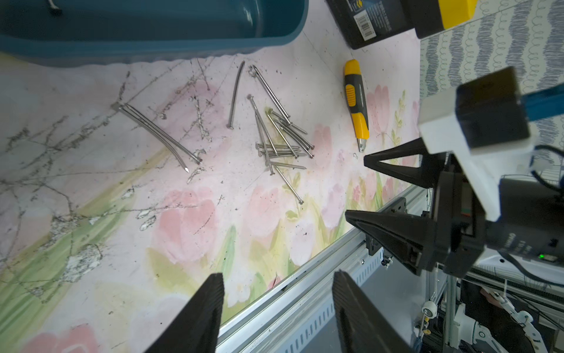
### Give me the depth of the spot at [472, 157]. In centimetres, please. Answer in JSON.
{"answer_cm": 12.7}

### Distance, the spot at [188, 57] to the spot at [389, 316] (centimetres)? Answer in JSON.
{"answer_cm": 71.0}

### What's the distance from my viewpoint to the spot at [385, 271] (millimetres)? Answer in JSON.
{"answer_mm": 503}

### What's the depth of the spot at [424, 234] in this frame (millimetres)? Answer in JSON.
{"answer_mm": 155}

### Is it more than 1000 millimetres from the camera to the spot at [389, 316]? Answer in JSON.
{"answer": false}

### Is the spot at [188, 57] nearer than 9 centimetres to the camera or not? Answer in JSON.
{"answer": false}

